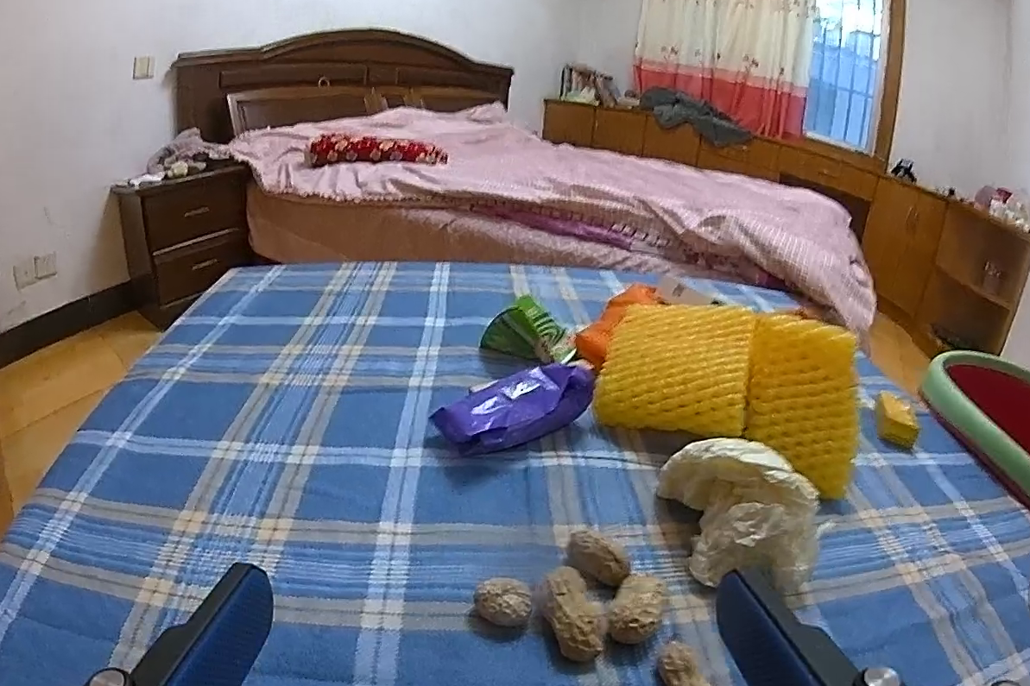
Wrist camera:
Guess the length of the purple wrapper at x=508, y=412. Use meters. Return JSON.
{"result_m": 0.077}
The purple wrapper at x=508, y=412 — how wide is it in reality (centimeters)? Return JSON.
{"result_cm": 3.2}
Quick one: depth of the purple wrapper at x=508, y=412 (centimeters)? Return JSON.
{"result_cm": 23.3}
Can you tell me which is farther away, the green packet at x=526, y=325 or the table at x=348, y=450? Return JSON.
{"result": "green packet"}
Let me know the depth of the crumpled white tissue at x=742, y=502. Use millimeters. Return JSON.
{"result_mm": 177}
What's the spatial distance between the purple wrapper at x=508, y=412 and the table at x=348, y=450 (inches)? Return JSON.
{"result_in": 2.9}
